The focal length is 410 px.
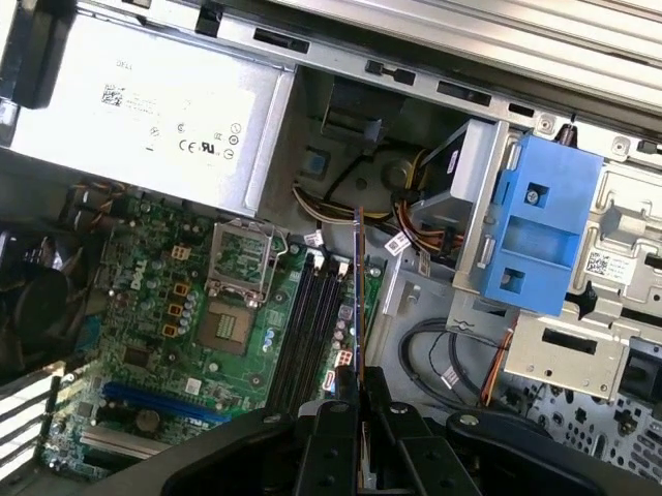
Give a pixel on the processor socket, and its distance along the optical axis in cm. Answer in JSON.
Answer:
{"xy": [234, 316], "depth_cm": 35.0}

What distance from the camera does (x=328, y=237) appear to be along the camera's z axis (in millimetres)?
360

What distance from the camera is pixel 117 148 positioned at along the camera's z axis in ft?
0.675

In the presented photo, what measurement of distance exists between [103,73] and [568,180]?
0.779ft

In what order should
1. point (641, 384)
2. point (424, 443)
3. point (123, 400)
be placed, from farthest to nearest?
1. point (123, 400)
2. point (641, 384)
3. point (424, 443)

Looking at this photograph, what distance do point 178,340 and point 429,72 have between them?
0.288 m

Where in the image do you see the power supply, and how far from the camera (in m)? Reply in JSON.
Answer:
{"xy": [155, 115], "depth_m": 0.206}

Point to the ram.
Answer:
[358,301]

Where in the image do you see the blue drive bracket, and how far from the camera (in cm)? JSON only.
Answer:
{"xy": [538, 222], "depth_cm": 19.8}

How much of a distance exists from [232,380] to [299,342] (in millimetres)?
69

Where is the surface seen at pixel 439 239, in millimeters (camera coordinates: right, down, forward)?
(88, -11, 335)

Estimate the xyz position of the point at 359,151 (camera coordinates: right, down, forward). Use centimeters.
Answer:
(2.4, -8.9, 36.0)

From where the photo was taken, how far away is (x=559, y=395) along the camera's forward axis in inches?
12.30

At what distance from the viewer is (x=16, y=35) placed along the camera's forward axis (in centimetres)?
19.2

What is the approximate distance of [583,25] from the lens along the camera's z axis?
0.192m

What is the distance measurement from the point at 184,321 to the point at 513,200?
270mm

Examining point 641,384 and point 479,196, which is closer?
point 479,196

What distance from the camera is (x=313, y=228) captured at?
360 mm

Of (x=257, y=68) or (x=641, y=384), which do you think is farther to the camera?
(x=641, y=384)

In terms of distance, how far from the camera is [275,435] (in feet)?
0.327

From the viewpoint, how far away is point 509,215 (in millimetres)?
197
